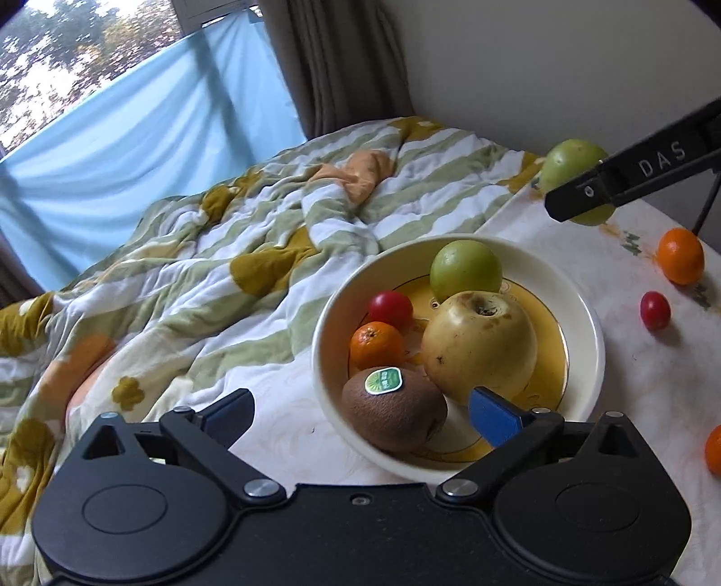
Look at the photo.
Q1. Check if point (545, 57) is closer to camera than point (527, 111). Return a boolean.
A1. true

Q2. Check if point (503, 283) is closer to camera than point (156, 98). Return a boolean.
A2. true

Q3. Check if point (399, 182) is closer to camera than point (125, 370). Return a boolean.
A3. false

Q4. Depth to point (193, 347), please. Use a full sentence.
A4. In this image, the depth of point (193, 347) is roughly 54.5 centimeters.

Q5. How far is point (399, 182) away from point (545, 57)? Use a full sentence.
A5. The direct distance between point (399, 182) and point (545, 57) works out to 54.7 centimeters.

Q6. Give me the direct distance from point (527, 111) to point (125, 370). Use a full sentence.
A6. Measured point to point, point (527, 111) and point (125, 370) are 116.9 centimeters apart.

